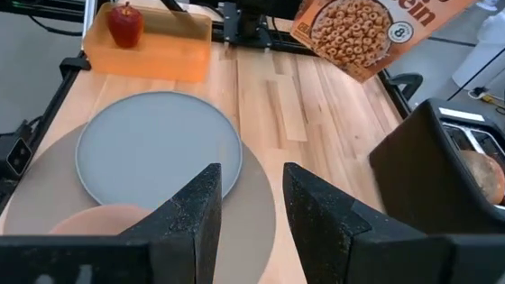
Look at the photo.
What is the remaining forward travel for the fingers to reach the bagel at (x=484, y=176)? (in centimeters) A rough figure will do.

Close to 23 centimeters.

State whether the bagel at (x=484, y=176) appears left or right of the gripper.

Right for the bagel at (x=484, y=176).

